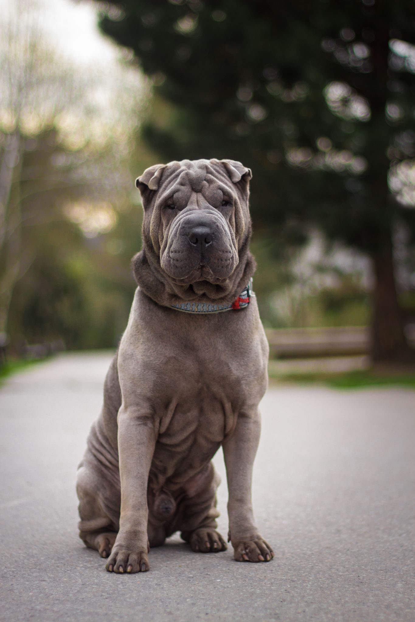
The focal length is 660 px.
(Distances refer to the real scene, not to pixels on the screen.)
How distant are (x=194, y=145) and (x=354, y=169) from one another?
3292 millimetres

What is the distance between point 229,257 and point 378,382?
1026 cm

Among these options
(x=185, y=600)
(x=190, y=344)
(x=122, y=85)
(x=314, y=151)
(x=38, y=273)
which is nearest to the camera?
(x=185, y=600)

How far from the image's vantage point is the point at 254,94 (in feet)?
43.3

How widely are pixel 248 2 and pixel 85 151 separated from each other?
11.1 meters

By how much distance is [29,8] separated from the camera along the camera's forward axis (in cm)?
1883

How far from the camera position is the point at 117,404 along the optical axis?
10.5 ft

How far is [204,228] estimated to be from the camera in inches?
106

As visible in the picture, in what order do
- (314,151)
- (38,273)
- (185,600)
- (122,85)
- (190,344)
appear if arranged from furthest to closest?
(38,273)
(122,85)
(314,151)
(190,344)
(185,600)

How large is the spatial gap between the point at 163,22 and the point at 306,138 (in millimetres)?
3742

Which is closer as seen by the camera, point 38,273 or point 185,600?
point 185,600

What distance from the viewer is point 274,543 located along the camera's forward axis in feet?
11.2

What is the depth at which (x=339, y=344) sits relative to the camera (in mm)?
20141

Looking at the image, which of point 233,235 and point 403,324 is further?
point 403,324

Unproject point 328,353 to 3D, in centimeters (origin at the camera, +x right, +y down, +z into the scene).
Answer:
(367, 129, 1997)

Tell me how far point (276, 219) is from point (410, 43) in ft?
14.8

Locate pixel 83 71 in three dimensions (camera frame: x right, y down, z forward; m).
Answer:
(-3.87, -7.46, 20.44)

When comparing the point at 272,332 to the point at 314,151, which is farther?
the point at 272,332

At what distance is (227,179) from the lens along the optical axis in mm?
3010

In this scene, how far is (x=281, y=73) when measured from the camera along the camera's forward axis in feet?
42.0

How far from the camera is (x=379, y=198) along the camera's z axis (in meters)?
12.8

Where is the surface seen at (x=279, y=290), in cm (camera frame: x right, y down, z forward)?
(390, -113, 3569)

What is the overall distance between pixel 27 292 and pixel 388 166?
63.9 ft
